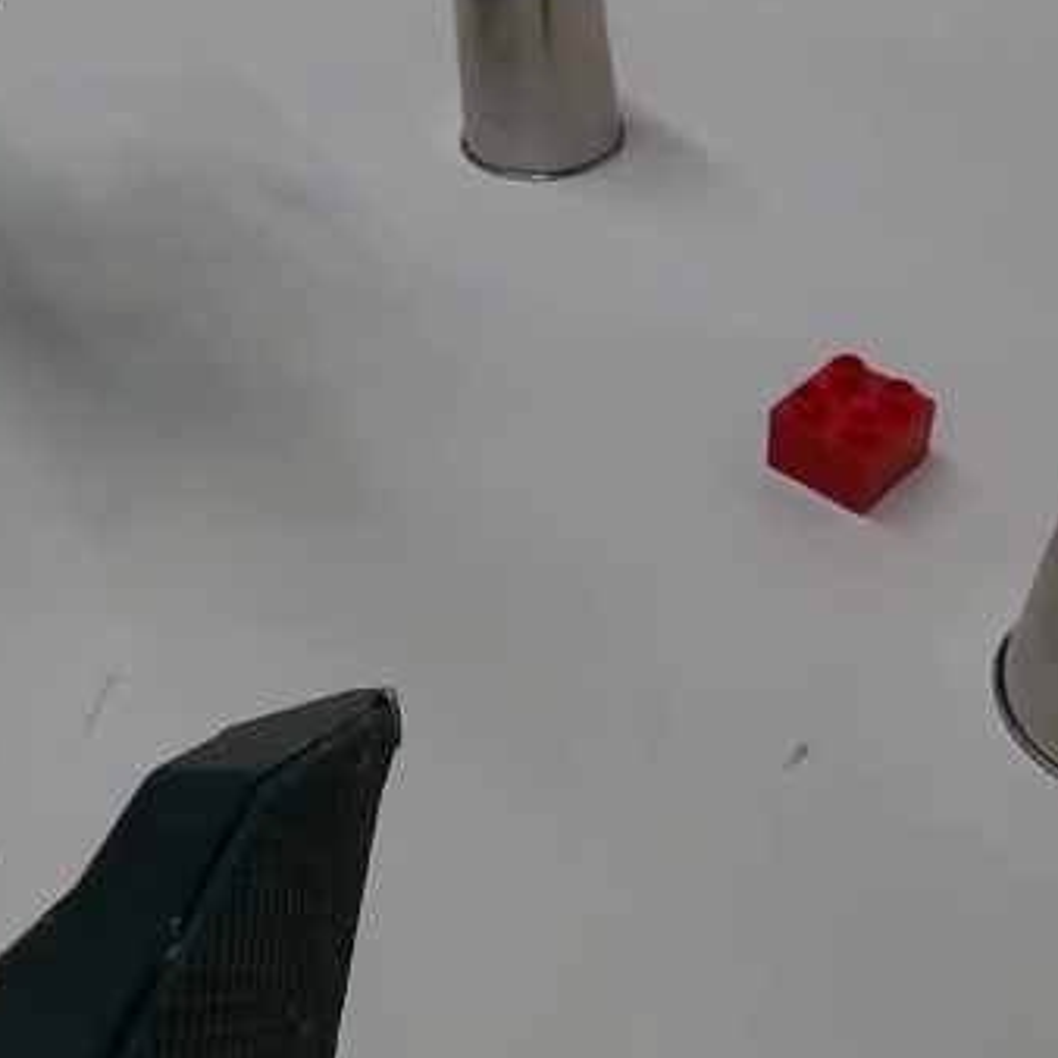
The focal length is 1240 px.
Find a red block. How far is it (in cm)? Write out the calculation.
Position in the image: (849, 433)
Edge pixels: (789, 397), (913, 465)
Size in the image = √((913 - 789)² + (465 - 397)²) = 141 px
Actual size ≈ 3.6 cm
Depth = focal length · actual size / size in the image = 1240 · 3.6 / 141 = 31.7 cm
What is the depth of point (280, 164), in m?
0.42
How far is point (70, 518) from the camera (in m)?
0.31
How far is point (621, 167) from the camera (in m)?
0.42
